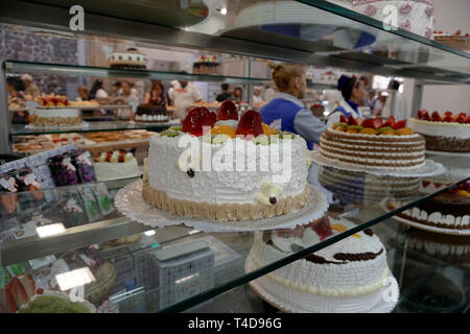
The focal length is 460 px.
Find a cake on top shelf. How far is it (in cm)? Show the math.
Position in the image: (226, 168)
Edges: (144, 164), (307, 170)
Span in pixels = √((307 − 144)² + (170 − 164)²) = 163 px
Actual span ≈ 23.9 cm
Depth = focal length × actual span / span in pixels = 460 × 23.9 / 163 = 67.4 cm
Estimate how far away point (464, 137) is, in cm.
126.5
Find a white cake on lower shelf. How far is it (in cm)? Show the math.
Position in the image: (323, 269)
Edges: (247, 261), (390, 276)
Span in pixels = √((390 − 247)² + (276 − 261)²) = 144 px
Actual span ≈ 27.2 cm
Depth = focal length × actual span / span in pixels = 460 × 27.2 / 144 = 86.9 cm
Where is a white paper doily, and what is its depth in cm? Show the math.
Position in the image: (164, 217)
Edges: (116, 207), (319, 217)
Span in pixels = √((319 − 116)² + (217 − 207)²) = 203 px
Actual span ≈ 29.8 cm
Depth = focal length × actual span / span in pixels = 460 × 29.8 / 203 = 67.5 cm
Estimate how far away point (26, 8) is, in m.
0.70
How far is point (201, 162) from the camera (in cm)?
66.4
